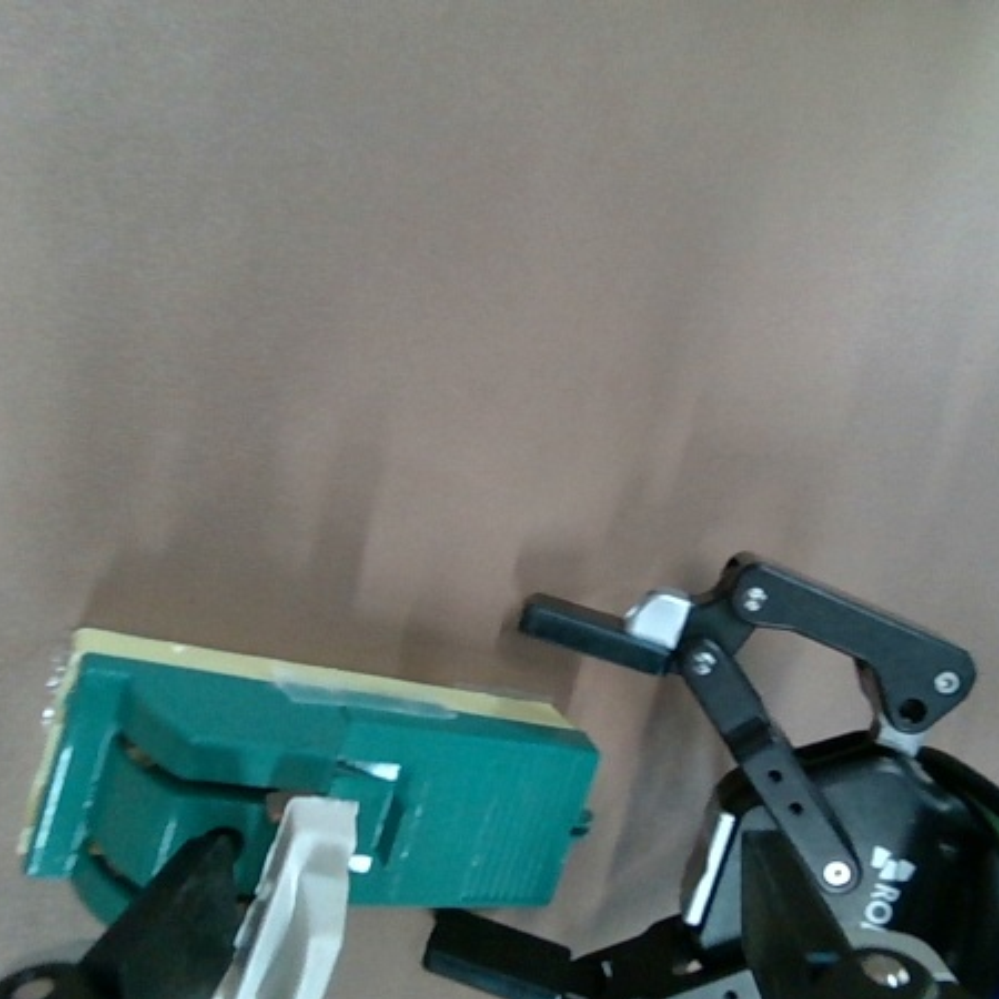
<question>How far to the side of the end effector does the lever at pixel [294, 920] lie?
A. 30 millimeters left B. 30 millimeters right</question>
<answer>A.</answer>
